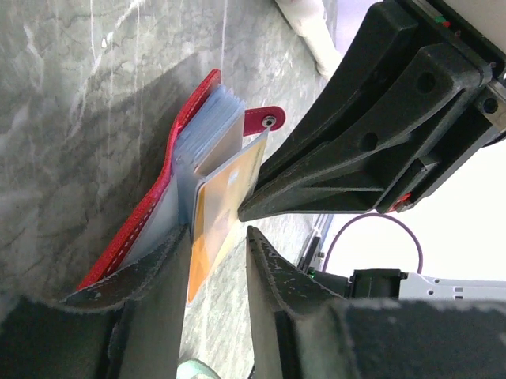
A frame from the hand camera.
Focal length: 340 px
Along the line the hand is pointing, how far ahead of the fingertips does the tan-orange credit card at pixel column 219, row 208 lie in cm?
1.4 centimeters
